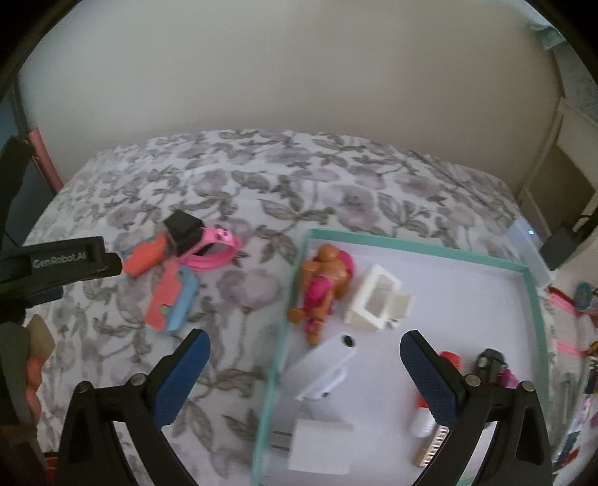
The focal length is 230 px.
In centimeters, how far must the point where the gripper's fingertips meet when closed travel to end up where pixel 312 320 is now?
5.4

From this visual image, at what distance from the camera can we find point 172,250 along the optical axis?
9.53 inches

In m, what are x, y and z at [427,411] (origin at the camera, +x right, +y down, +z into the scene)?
(0.095, 0.113, 0.131)

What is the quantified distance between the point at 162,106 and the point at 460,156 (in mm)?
729

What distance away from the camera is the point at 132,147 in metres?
0.459

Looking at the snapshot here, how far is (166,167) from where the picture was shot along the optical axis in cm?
35.9

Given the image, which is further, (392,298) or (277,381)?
(392,298)

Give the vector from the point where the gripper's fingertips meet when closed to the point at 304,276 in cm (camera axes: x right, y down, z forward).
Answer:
(0.0, -2.7, 3.7)

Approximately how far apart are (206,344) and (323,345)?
74mm

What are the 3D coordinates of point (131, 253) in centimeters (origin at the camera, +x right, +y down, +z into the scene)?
(-20.7, -1.2, 22.1)

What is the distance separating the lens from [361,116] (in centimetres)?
37.6

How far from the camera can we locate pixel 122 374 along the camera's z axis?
16.0 centimetres

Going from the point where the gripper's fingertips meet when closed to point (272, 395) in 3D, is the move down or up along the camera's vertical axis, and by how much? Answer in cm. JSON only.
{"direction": "down", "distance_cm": 5.7}

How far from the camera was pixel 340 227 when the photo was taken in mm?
256

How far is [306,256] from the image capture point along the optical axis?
8.72 inches

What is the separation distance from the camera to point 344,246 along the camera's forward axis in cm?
22.5

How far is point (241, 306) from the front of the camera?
206 millimetres

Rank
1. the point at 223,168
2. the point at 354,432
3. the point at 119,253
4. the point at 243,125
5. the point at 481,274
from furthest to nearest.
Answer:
the point at 243,125 → the point at 223,168 → the point at 119,253 → the point at 481,274 → the point at 354,432

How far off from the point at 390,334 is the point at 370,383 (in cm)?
4.6

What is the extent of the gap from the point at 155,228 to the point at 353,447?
337 mm

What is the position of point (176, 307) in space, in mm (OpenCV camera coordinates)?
(-116, 40, 186)

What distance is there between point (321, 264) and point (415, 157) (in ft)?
1.039

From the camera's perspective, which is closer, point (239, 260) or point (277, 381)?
point (277, 381)

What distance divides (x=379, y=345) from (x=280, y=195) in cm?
21.4

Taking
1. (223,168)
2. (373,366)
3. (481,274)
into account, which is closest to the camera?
(373,366)

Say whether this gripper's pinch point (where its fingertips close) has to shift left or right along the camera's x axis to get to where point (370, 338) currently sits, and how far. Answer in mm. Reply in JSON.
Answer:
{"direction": "right", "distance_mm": 56}

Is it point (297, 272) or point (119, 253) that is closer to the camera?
point (297, 272)
